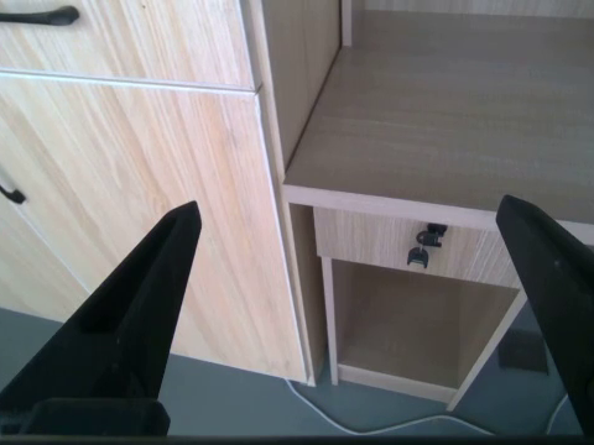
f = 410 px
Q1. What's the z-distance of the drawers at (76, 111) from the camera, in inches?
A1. 17.0 in

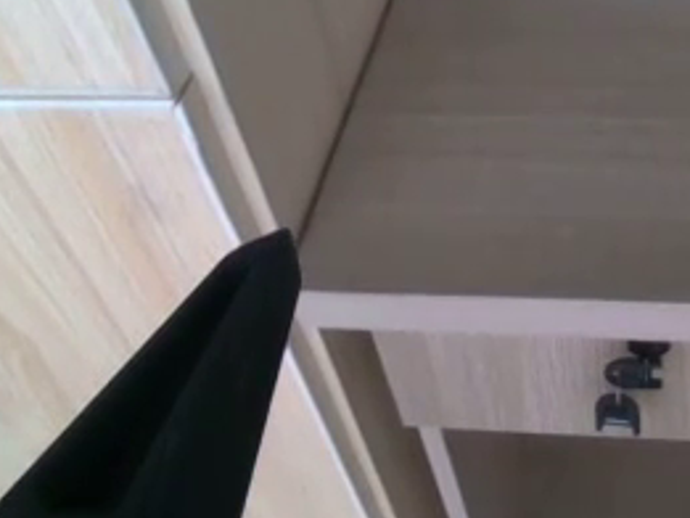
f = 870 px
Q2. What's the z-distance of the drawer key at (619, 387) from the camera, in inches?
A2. 16.4 in

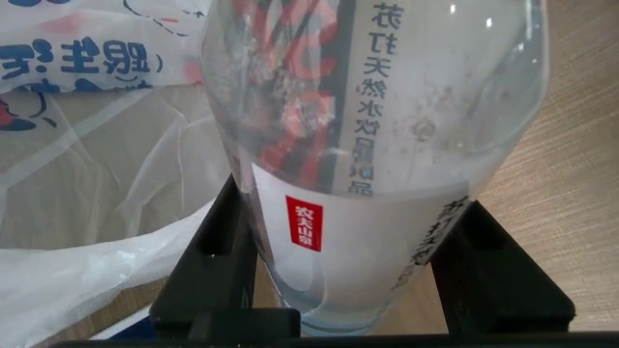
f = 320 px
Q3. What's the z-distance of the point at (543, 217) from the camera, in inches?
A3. 9.7 in

